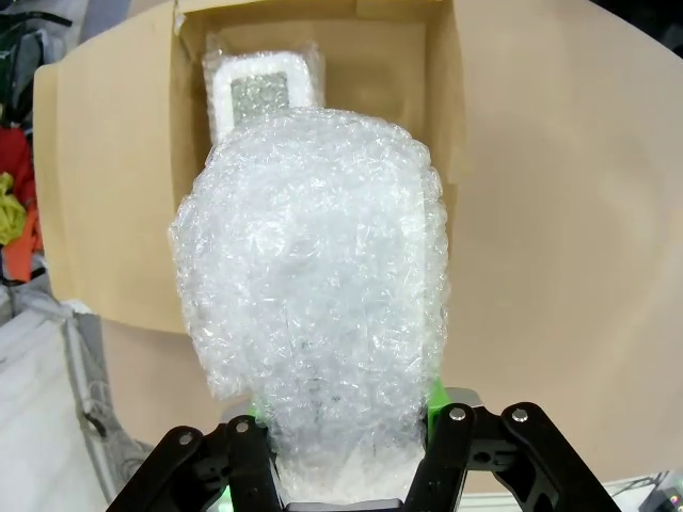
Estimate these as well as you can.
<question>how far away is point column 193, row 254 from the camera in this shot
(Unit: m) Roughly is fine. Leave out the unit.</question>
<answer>0.09</answer>
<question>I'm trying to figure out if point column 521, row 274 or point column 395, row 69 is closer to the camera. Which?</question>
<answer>point column 395, row 69</answer>
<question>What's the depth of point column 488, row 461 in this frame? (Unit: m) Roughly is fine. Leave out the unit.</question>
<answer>0.10</answer>
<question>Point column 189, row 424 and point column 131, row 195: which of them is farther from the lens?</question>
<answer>point column 189, row 424</answer>
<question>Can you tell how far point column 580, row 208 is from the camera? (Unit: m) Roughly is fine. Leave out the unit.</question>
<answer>0.33</answer>
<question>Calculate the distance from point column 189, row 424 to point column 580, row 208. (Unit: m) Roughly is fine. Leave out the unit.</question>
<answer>0.48</answer>
